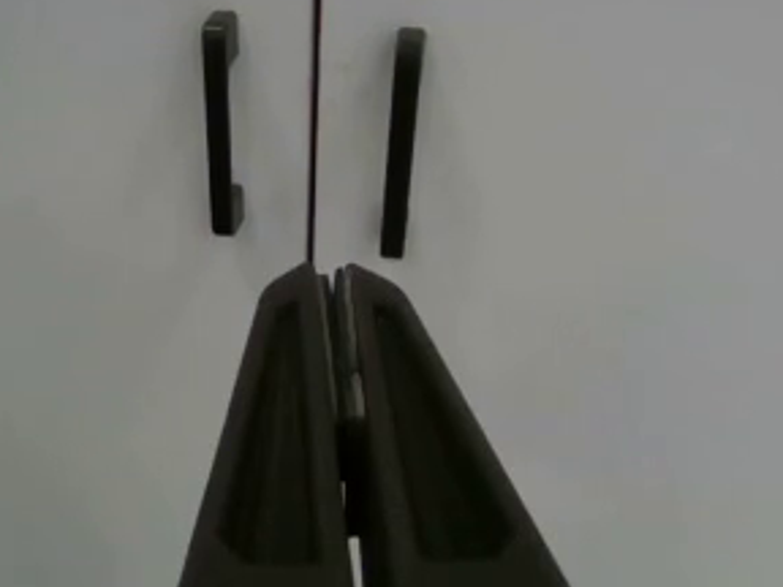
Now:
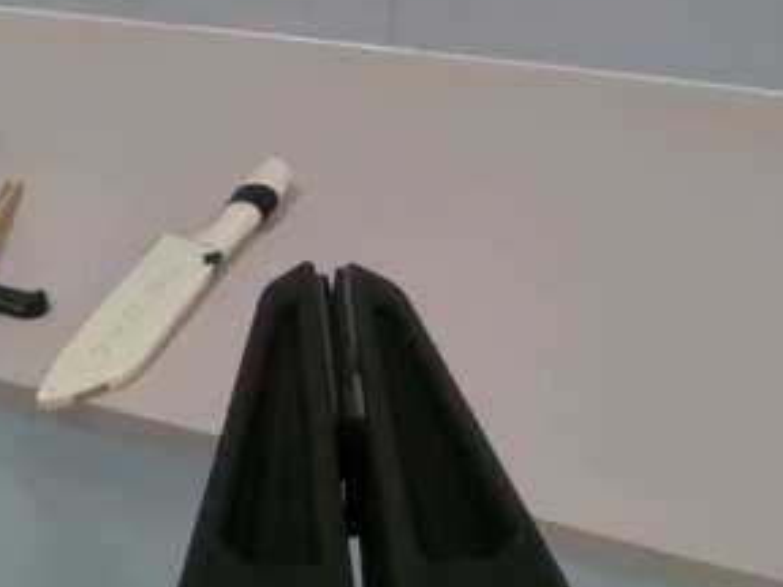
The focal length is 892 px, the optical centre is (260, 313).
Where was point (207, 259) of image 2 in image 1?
out of view
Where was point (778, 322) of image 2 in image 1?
out of view
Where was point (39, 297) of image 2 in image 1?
out of view
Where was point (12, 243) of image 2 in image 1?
out of view
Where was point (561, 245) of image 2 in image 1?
out of view
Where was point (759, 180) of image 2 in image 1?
out of view
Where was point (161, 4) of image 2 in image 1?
out of view
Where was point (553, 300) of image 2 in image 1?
out of view
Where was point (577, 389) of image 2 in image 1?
out of view
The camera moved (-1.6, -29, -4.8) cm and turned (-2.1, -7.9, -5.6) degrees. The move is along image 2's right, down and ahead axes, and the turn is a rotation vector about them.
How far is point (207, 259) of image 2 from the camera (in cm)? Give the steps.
In image 1: out of view, so can't triangulate
Depth: about 50.4 cm
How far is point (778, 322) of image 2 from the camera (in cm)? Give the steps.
In image 1: out of view, so can't triangulate
Depth: about 47.9 cm
